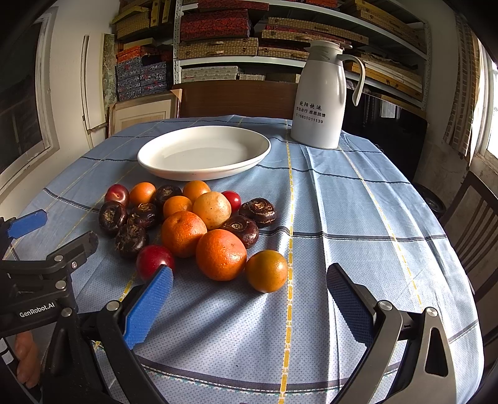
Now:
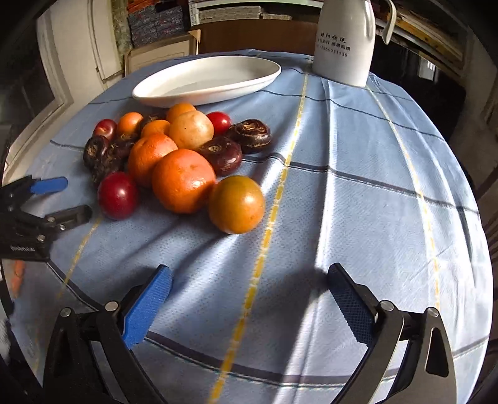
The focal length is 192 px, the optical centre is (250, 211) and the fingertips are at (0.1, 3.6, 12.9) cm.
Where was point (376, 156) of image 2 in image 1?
[355, 215]
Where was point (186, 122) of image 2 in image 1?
[211, 203]
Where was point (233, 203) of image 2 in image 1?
[271, 271]
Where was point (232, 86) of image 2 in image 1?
[235, 166]
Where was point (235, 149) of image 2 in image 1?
[253, 227]
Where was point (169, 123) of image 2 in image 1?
[189, 200]
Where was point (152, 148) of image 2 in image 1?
[189, 226]
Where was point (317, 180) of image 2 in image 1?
[316, 243]
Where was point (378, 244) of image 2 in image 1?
[367, 281]
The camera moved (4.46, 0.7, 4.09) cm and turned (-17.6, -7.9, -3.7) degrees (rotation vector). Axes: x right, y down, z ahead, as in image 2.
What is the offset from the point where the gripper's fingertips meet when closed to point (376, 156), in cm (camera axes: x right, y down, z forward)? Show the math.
Same point in image 1: (355, 215)
Lens distortion: too large to triangulate
Depth ≈ 17.5 cm
Right of the camera ≈ 14.1 cm
Down from the camera ≈ -6.2 cm
Offset = (right, down, depth) - fingertips = (14.1, -6.2, 17.5) - (0.1, 3.6, 12.9) = (14.0, -9.8, 4.6) cm
Is that point where the fingertips would close? no
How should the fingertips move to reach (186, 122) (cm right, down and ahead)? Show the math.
Same point in image 1: (211, 203)
Lens distortion: too large to triangulate
Depth ≈ 15.0 cm
Right of the camera ≈ -5.6 cm
Down from the camera ≈ -7.9 cm
Offset = (right, down, depth) - fingertips = (-5.6, -7.9, 15.0) - (0.1, 3.6, 12.9) = (-5.7, -11.5, 2.1) cm
Is that point where the fingertips would close? no
